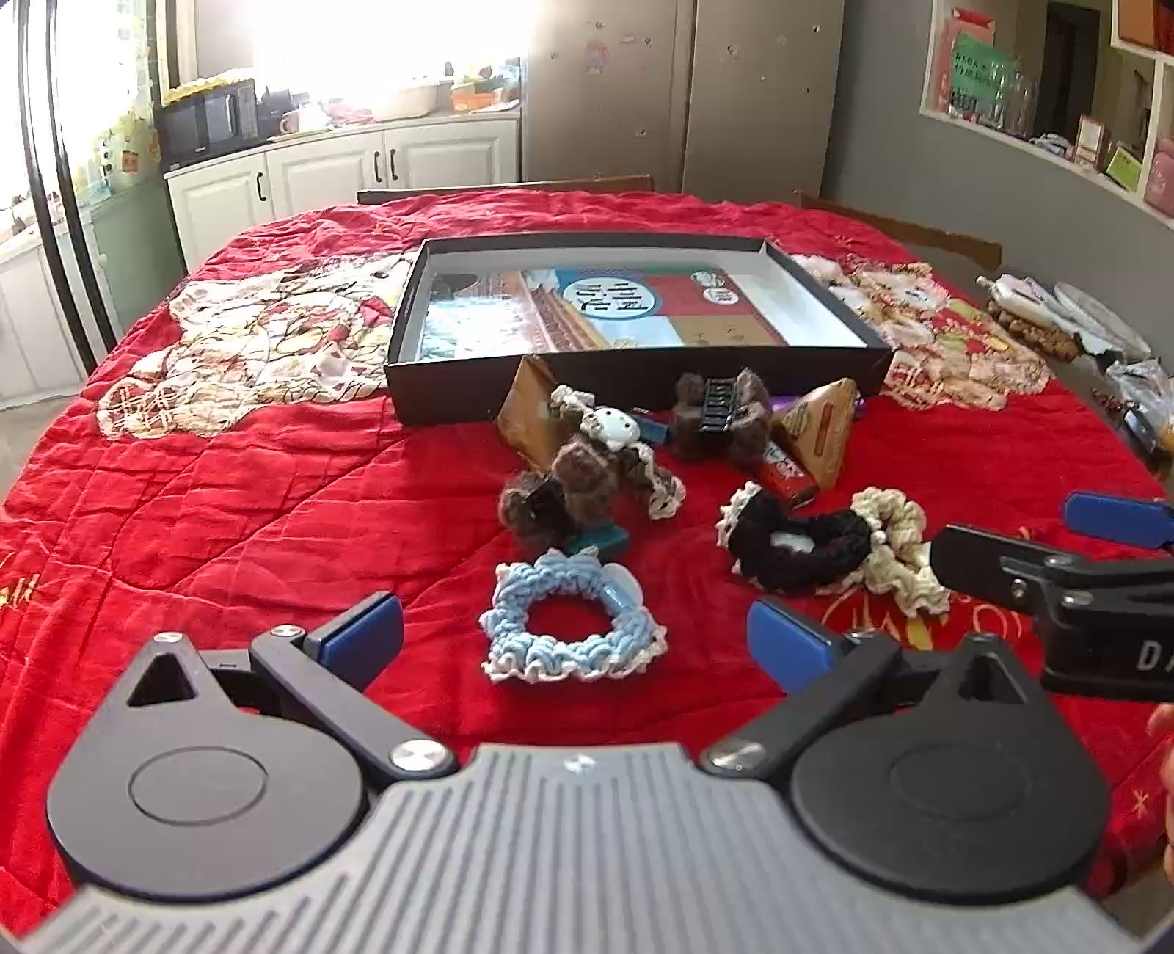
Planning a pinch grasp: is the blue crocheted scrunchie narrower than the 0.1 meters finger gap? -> yes
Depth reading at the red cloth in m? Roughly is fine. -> 0.25 meters
